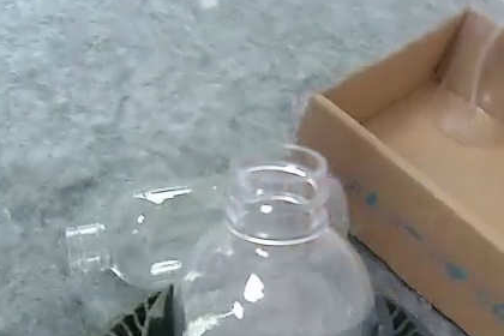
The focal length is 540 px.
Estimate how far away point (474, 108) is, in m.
0.363
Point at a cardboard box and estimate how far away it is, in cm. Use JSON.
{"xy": [454, 214], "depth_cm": 22.3}
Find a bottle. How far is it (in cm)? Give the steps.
Pixel: (273, 303)
Endpoints: (174, 314), (373, 314)
Apparent span = 373 - 174 = 199 px
Real span ≈ 4.5 cm
Distance from the camera = focal length * real span / apparent span = 540 * 4.5 / 199 = 12.2 cm
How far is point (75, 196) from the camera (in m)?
0.271
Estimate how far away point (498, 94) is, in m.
0.357
